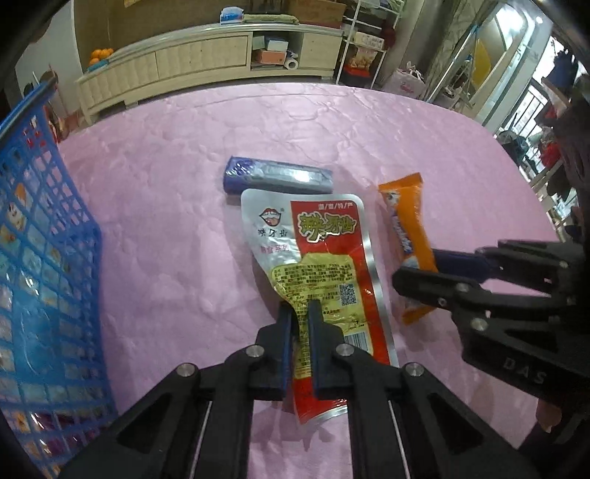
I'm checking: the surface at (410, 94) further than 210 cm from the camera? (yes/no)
no

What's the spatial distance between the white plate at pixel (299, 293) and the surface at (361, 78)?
I can't spot any white plate.

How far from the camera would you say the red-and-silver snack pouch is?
The depth is 13.8 cm.

